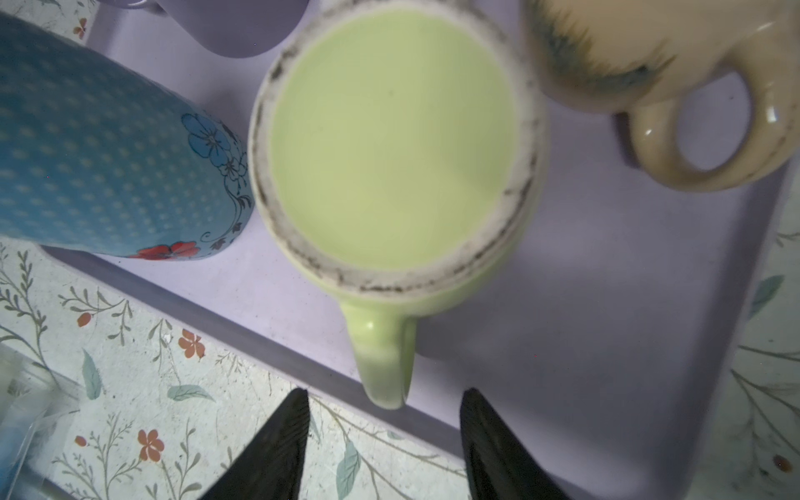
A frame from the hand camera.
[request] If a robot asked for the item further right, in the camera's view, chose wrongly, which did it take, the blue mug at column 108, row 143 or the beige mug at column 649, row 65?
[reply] the blue mug
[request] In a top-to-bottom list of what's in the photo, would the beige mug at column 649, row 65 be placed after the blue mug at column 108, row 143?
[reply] no
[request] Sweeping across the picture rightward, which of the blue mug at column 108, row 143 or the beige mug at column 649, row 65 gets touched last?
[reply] the beige mug
